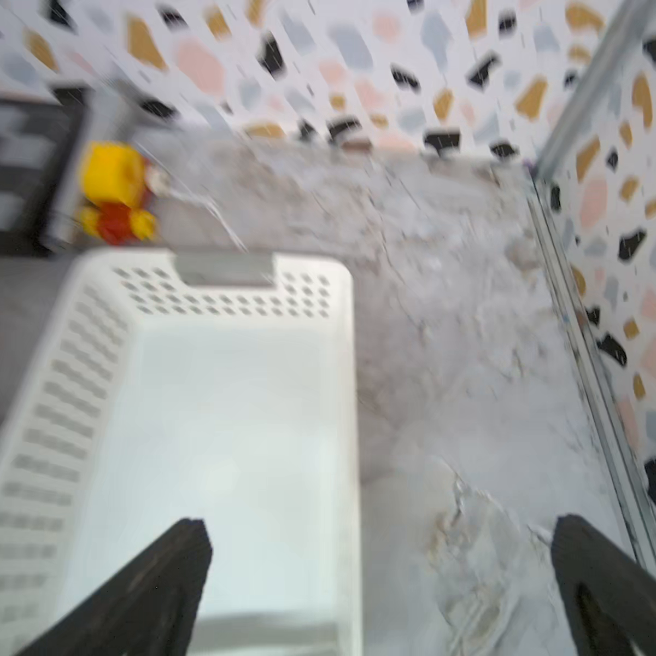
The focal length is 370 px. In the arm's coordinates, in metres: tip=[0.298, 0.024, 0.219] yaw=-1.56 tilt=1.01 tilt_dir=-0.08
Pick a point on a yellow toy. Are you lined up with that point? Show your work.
Yellow toy: pixel (114, 182)
Spot straight below the gripper: (349, 551)
Offset right in the image: about -0.238 m
Offset up in the image: about 0.282 m
Image right, in the arm's axes = (cos(yaw), sin(yaw)) = (cos(-1.56), sin(-1.56)) = (0.011, -1.000)
Image up, in the arm's axes = (-sin(yaw), cos(yaw)) = (1.000, 0.011)
Move = offset right * image right + offset up * image up = -0.238 * (0.011, -1.000) + 0.282 * (1.000, 0.011) = (0.279, 0.241) m
Goal = tip + move = (0.298, 0.024) + (0.279, 0.241) = (0.577, 0.265) m
Length of the move = sqrt(0.279^2 + 0.241^2) = 0.369 m
Lined up (within 0.02 m)? 0.369 >= 0.02, so no
